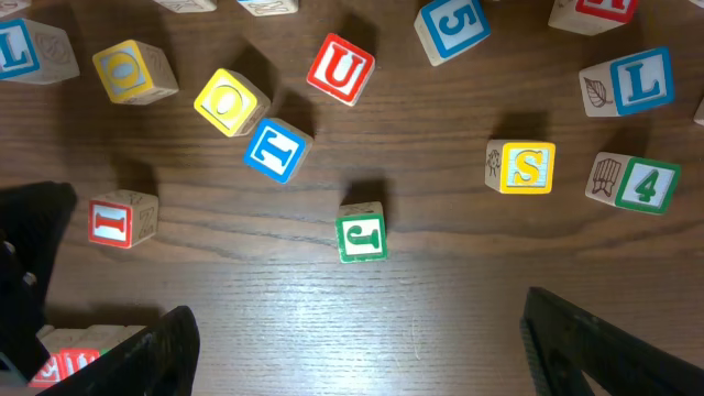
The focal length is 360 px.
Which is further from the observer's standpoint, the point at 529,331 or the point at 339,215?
the point at 339,215

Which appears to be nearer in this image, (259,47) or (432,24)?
(432,24)

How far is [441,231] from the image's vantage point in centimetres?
24.8

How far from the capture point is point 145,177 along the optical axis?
25.5 centimetres

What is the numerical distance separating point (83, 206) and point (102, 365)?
0.819ft

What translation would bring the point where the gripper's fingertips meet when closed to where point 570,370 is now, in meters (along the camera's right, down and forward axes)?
(0.051, 0.005, -0.014)

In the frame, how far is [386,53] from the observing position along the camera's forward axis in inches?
8.92

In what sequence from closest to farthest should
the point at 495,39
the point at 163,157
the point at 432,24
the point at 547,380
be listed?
the point at 547,380
the point at 432,24
the point at 495,39
the point at 163,157

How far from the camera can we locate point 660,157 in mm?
228

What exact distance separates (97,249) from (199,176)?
10.3 cm

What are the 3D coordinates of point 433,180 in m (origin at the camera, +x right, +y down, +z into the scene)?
(0.058, -0.010, 0.241)

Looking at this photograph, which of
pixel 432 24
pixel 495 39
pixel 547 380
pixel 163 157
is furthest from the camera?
pixel 163 157

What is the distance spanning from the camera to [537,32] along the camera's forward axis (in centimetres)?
21.8

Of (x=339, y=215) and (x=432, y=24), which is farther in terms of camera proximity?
(x=339, y=215)

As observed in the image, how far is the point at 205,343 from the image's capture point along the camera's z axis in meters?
0.281

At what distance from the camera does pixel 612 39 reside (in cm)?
21.6

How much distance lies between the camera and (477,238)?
24.8cm

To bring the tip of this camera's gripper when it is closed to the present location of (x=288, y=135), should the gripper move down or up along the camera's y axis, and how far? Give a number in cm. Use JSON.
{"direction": "up", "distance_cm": 7.1}

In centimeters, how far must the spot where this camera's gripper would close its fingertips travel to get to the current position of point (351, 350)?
19.7

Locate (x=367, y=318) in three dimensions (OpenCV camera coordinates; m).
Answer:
(0.014, 0.091, 0.266)

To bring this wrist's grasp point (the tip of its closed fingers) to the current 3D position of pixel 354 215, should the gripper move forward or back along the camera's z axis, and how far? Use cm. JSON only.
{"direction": "forward", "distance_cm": 12.6}

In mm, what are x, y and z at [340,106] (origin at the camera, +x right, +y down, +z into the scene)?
(-5, -59, 235)

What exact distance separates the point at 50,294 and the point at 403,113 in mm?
307

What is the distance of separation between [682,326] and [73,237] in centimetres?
45.0

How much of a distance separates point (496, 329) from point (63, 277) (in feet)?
1.098

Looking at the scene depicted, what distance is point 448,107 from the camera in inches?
9.10

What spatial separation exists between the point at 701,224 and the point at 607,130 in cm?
9.2
